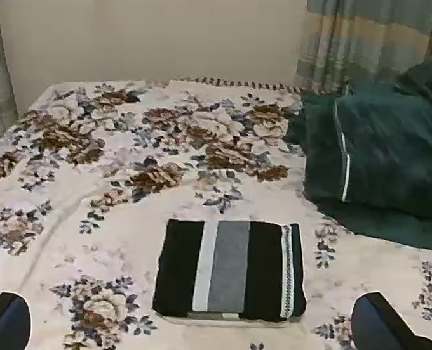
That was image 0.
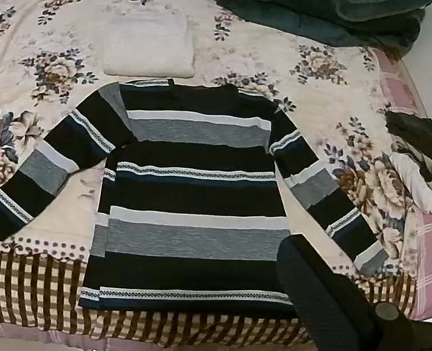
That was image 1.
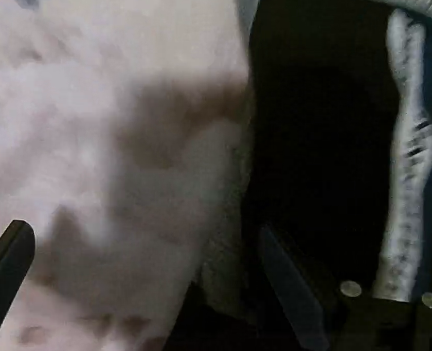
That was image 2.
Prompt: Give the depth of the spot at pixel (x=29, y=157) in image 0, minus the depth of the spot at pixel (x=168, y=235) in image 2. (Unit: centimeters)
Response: 94.3

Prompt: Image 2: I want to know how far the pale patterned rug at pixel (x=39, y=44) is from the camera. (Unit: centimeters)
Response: 14.4

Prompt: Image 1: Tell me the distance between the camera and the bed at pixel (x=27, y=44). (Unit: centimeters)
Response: 85.9

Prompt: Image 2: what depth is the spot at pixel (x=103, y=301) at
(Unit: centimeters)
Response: 13.0

